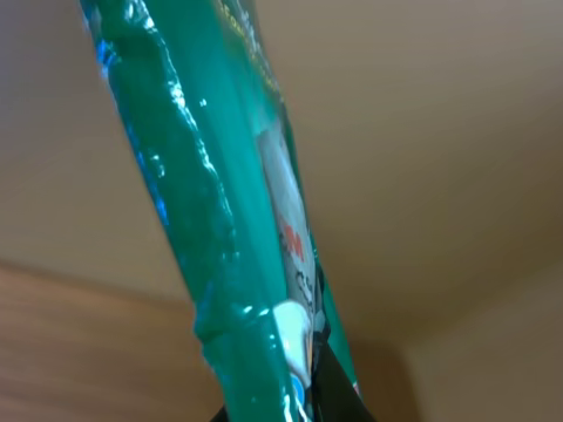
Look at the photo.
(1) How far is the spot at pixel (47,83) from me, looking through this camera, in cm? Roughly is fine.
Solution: 23 cm
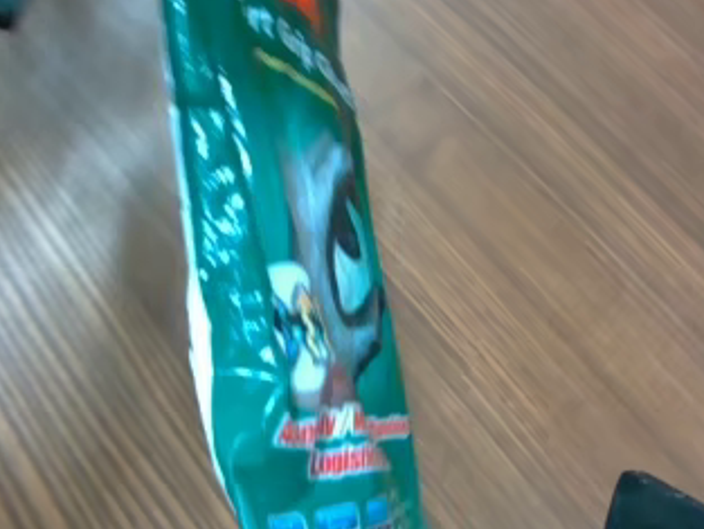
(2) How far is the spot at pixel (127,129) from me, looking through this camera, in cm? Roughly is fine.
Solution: 43 cm
